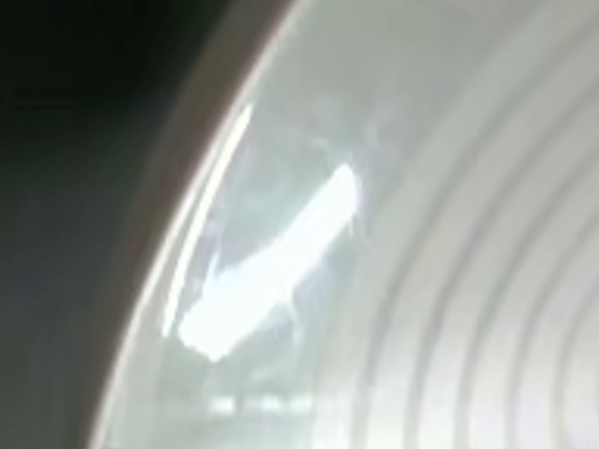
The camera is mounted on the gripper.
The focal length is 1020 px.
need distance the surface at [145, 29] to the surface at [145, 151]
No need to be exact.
29 mm

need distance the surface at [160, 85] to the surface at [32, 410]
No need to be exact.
84 mm

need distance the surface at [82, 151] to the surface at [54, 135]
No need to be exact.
8 mm

